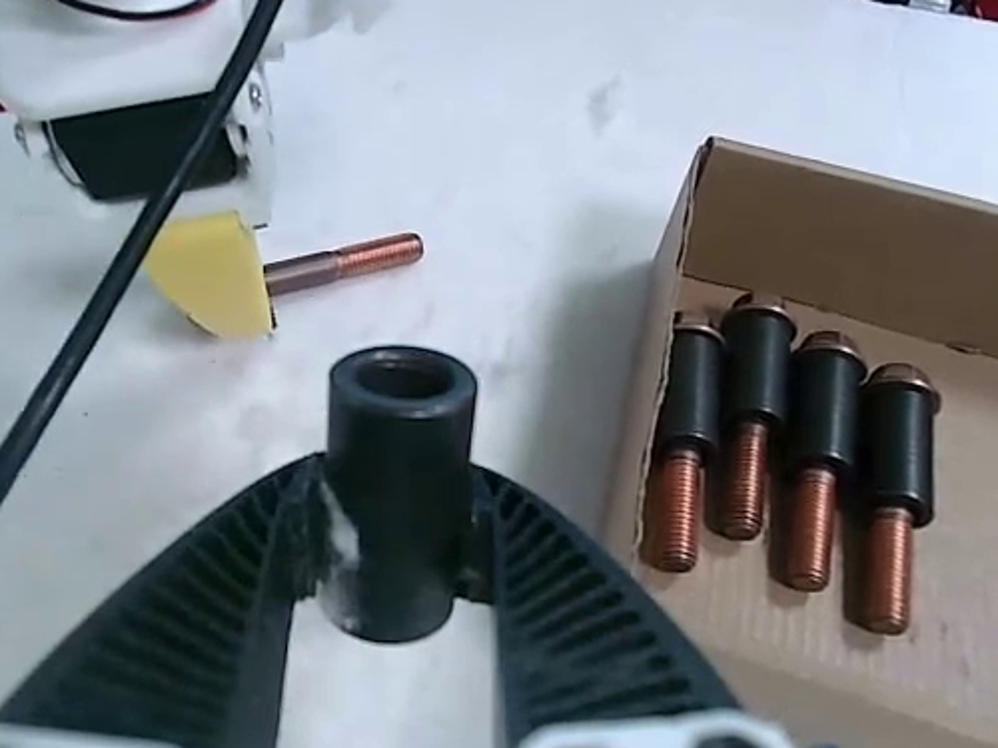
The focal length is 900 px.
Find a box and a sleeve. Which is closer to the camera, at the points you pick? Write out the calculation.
Box: at (885, 236), depth ≈ 25.1 cm
Sleeve: at (398, 489), depth ≈ 11.8 cm
Depths: 11.8 < 25.1
Closer: sleeve
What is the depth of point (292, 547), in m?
0.120
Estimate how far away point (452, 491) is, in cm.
12.2
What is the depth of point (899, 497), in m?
0.221
